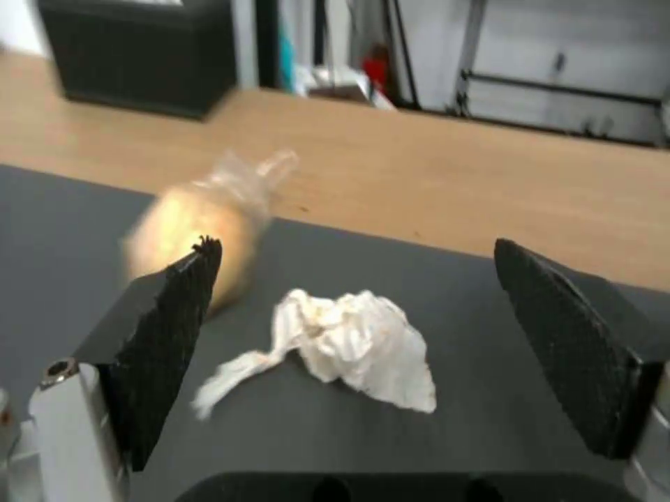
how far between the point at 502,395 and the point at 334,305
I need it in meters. I get 0.112 m.
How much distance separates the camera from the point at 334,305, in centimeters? Around 21.4 cm.
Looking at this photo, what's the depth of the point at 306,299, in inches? It's roughly 8.6 in from the lens.
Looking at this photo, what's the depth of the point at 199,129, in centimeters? Approximately 42.6 cm.
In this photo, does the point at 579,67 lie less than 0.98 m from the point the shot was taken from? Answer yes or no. No
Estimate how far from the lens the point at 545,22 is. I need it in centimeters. Looks like 231.5 cm.
